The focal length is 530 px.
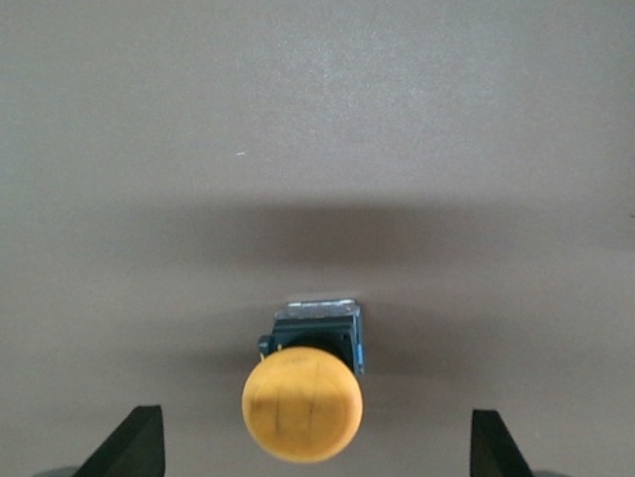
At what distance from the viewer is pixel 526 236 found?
0.753ft

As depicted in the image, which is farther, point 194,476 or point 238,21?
point 194,476

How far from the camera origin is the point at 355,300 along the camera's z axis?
0.791 ft

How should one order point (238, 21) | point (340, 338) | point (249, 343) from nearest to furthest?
point (340, 338) < point (238, 21) < point (249, 343)

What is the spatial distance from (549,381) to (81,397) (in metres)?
0.223

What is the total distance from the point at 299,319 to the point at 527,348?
10.9 centimetres

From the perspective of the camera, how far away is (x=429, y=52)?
222mm

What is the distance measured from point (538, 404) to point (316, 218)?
0.447 feet

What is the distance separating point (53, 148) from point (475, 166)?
18.9 cm

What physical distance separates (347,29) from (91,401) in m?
0.211

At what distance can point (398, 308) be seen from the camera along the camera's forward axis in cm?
24.0

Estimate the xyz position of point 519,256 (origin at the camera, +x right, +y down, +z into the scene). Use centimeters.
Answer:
(9.1, 0.8, 23.1)

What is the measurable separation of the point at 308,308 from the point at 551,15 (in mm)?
166

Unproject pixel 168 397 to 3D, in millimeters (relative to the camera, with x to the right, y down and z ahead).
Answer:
(-71, 76, 256)

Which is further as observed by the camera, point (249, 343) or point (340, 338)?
point (249, 343)

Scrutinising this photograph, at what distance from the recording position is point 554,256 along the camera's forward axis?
0.230 metres

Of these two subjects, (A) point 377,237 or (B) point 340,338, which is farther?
(A) point 377,237

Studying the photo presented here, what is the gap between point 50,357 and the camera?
0.847 ft

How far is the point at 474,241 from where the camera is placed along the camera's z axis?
0.761ft

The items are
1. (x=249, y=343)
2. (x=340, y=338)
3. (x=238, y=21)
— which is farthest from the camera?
(x=249, y=343)

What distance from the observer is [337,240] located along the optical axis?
0.237 m

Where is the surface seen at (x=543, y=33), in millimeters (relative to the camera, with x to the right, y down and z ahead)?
(97, -88, 216)

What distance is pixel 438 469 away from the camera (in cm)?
25.0
